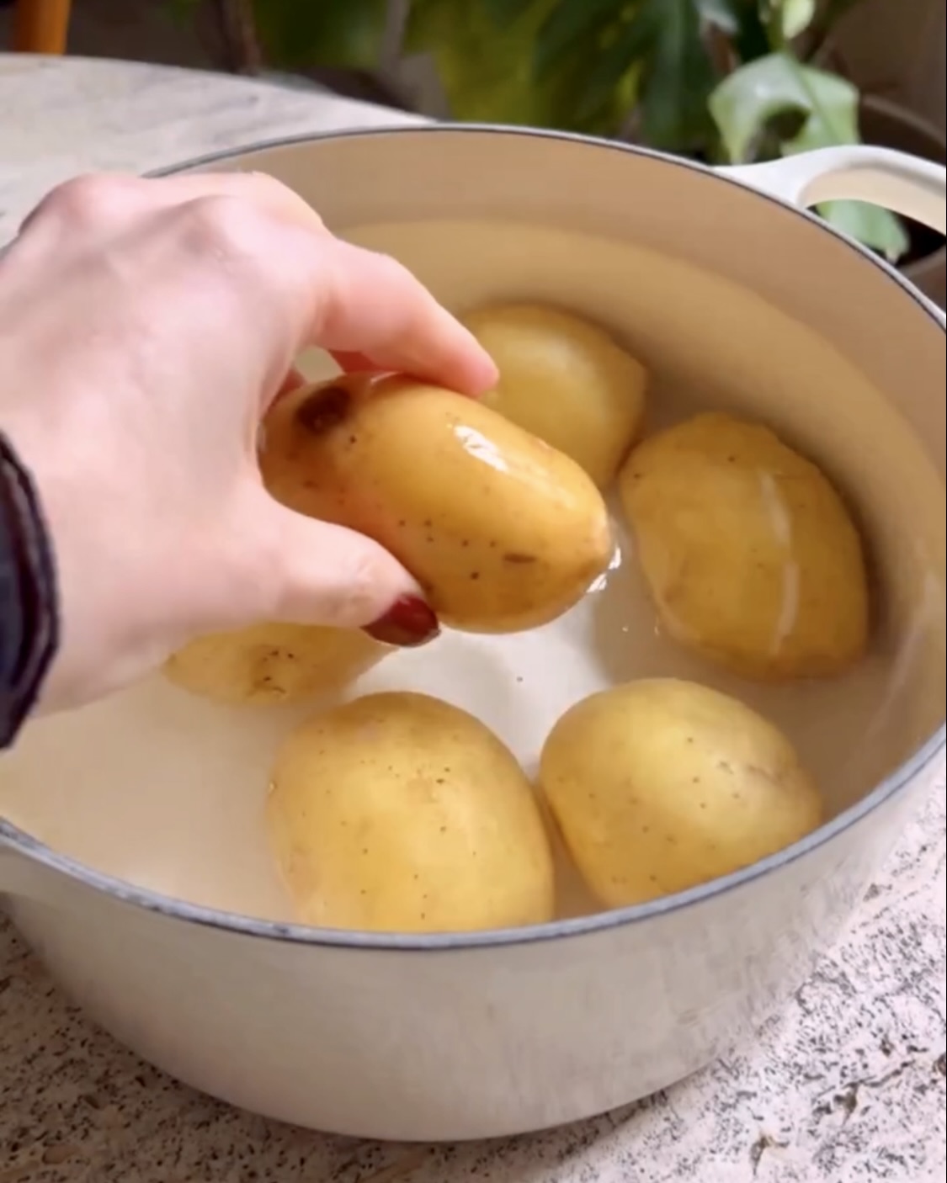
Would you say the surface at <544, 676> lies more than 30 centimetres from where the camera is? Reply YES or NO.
YES.
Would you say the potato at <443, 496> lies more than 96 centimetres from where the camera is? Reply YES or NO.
NO.
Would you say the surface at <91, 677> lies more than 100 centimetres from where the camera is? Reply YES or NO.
NO.
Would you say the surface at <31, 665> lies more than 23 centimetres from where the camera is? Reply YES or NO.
YES.
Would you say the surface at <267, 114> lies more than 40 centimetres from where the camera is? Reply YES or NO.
YES.
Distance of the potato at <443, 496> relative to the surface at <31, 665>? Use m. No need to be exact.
0.15 metres.
